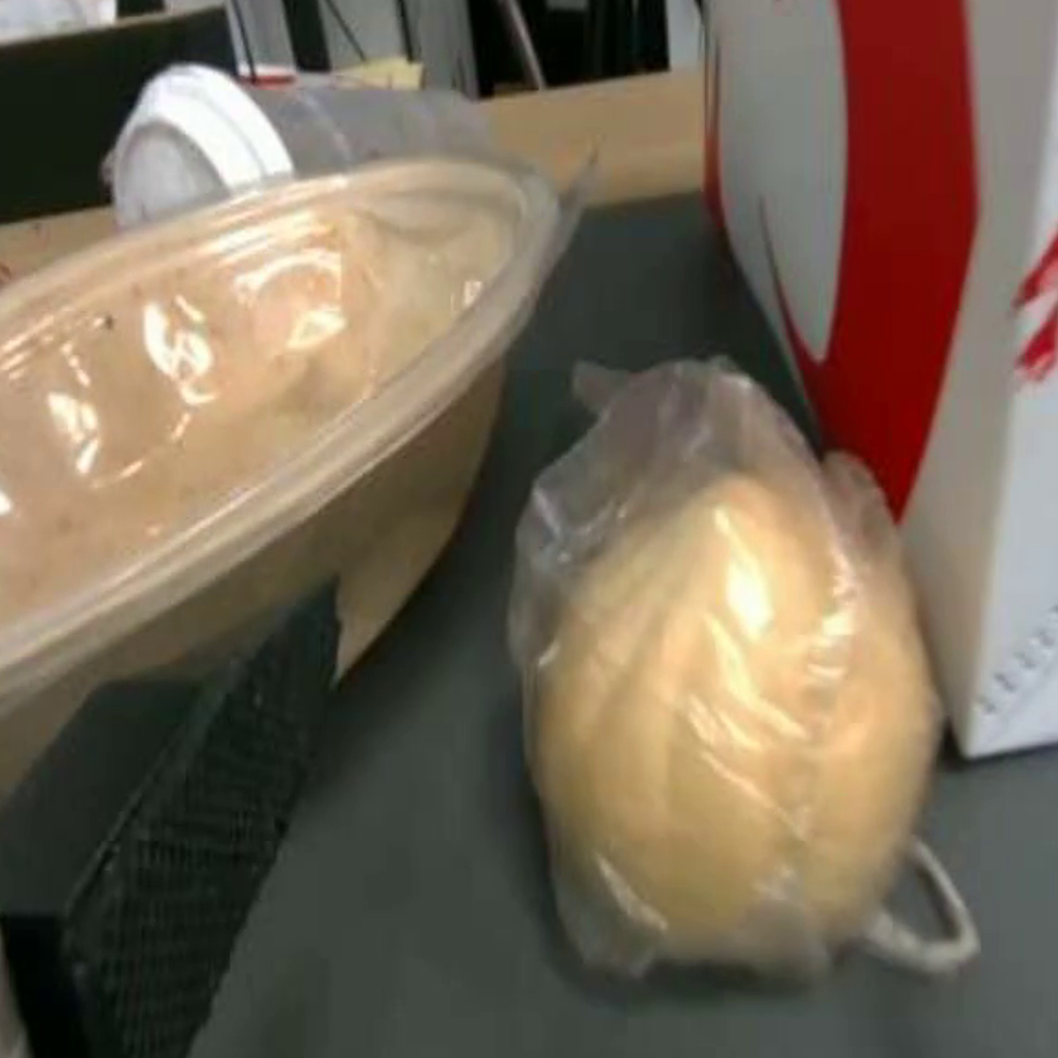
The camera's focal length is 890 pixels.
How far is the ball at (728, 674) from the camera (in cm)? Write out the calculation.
Physical size ≈ 7.3 cm
Edge pixels: (520, 710), (923, 641)
Apparent size = √((923 - 520)² + (710 - 641)²) = 409 px
Distance from the camera = focal length × physical size / apparent size = 890 × 7.3 / 409 = 15.9 cm
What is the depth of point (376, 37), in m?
1.664
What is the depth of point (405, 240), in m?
0.274
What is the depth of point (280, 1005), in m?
0.164
